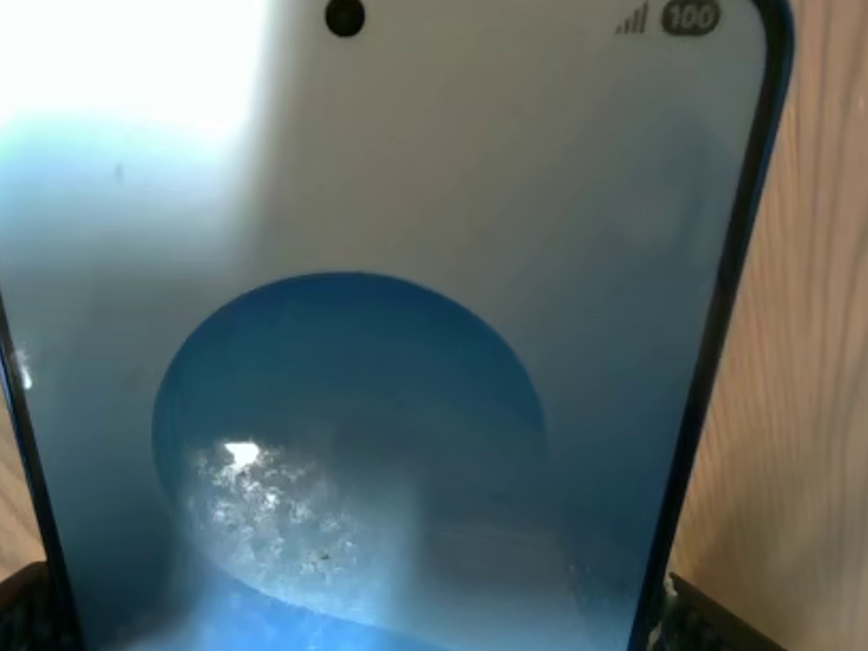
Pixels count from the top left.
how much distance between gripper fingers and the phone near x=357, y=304 47 millimeters
